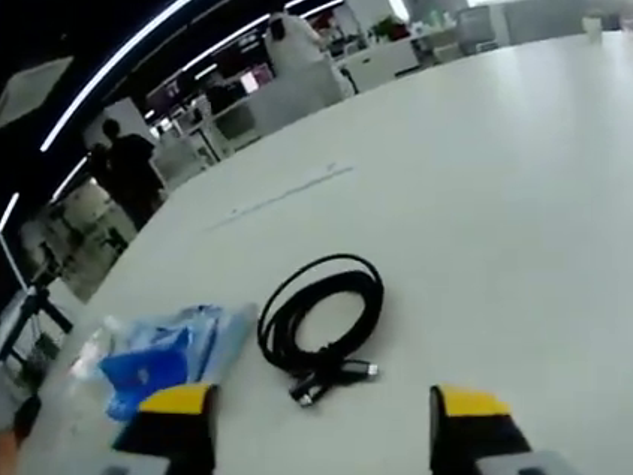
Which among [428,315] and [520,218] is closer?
[428,315]

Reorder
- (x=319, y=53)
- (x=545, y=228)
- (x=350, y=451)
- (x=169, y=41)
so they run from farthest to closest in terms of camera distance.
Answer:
(x=169, y=41), (x=319, y=53), (x=545, y=228), (x=350, y=451)

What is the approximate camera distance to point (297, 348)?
0.221 m

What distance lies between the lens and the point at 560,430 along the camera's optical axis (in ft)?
0.329

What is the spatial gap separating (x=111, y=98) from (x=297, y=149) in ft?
19.647

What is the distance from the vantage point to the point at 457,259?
9.25 inches

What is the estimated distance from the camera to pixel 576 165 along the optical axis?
23.8 centimetres

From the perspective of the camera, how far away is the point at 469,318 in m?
0.189

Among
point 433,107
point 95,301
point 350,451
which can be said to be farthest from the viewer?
point 95,301

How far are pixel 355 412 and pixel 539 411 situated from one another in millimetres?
113

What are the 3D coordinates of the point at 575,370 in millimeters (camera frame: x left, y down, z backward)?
(-146, 73, -119)

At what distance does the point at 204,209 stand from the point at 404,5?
5.597 m

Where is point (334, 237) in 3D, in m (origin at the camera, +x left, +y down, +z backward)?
(-0.020, 0.000, -0.349)

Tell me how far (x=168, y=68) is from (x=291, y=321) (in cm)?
635.7

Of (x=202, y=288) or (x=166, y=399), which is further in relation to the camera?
(x=202, y=288)

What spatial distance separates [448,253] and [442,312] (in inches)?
2.38

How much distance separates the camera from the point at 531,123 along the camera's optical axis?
0.341 meters

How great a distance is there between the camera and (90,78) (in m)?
3.210

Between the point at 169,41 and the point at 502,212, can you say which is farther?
the point at 169,41

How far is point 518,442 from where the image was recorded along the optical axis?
0.193ft

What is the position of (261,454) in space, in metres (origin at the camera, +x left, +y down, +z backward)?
(0.038, 0.148, -0.175)

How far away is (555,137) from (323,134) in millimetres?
535

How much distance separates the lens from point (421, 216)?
0.302 m
